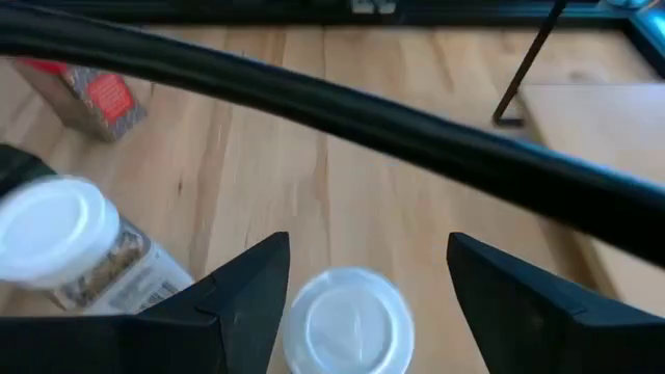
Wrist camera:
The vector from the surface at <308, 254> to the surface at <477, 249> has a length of 168 millimeters.
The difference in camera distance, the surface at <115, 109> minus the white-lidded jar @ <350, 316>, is 157 millimeters.
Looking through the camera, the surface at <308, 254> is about 243 millimeters away.
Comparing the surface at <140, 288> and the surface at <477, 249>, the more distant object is the surface at <140, 288>.
